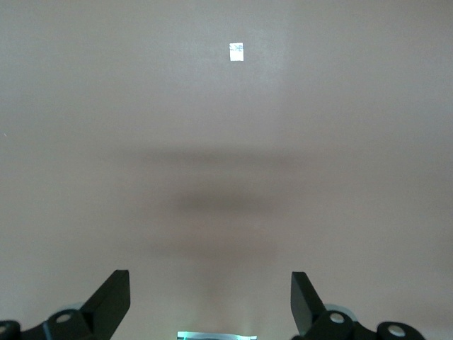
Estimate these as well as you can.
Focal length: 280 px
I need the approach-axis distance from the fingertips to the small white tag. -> Approx. 35.4 centimetres
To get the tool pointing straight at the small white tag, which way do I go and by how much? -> 2.4 centimetres to the right / 25.9 centimetres up
